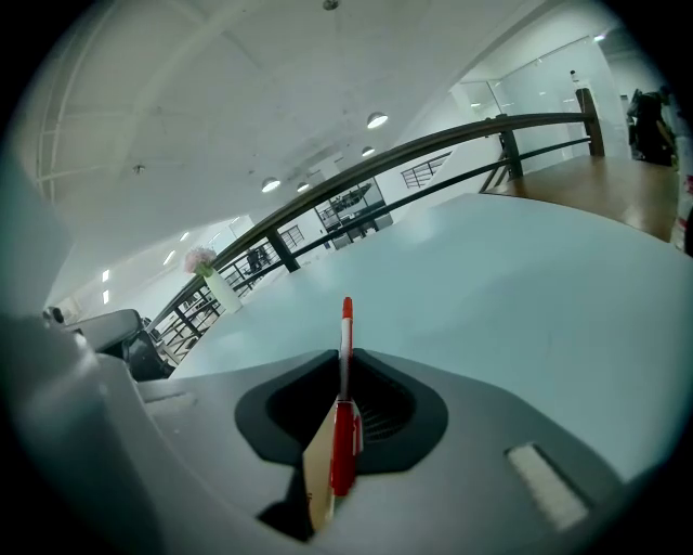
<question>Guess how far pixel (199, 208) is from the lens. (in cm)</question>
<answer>Approximately 296.7 cm.</answer>
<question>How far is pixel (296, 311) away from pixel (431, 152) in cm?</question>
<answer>That's roughly 84.6 cm.</answer>
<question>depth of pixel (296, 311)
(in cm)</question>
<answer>I'd say 35.7 cm.</answer>
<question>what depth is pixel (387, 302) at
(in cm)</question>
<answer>Estimated at 23.7 cm.</answer>
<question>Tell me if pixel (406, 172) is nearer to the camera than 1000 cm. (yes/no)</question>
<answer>Yes</answer>
